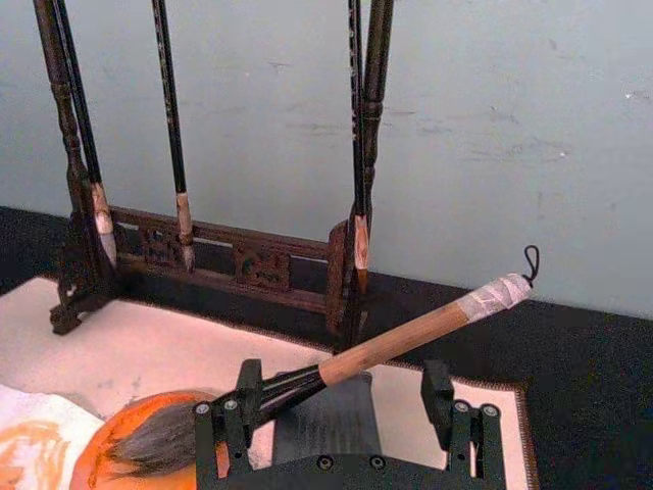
The depth offset of point 217,148 relative to point 404,304 is 6.4cm.
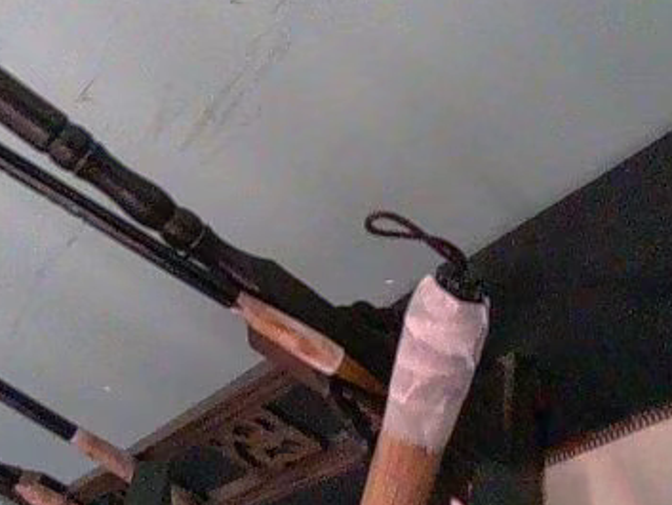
The depth offset of point 238,370 relative to point 627,214 is 23.4cm.
